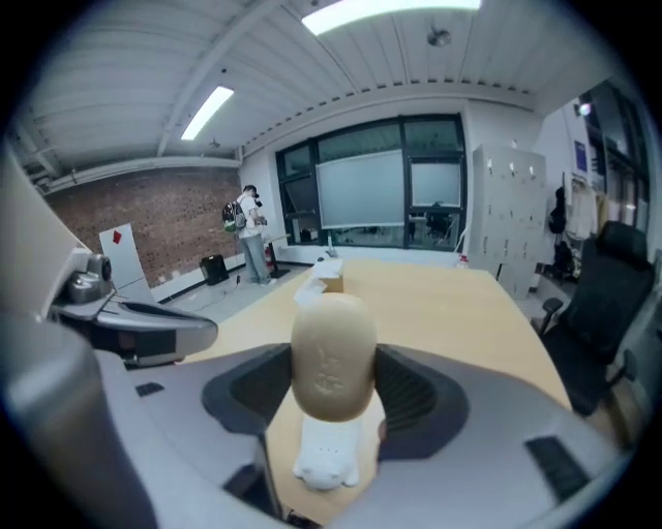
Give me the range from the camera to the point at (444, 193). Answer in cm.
Depth: 194.6 cm.
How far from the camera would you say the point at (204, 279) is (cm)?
The camera is 274.8 cm from the point at (204, 279).
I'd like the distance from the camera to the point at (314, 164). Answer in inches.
The point at (314, 164) sits about 103.6 in away.
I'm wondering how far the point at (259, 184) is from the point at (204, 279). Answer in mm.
Estimated: 2359 mm.
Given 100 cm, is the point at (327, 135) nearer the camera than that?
nope
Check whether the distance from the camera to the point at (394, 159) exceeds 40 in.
yep
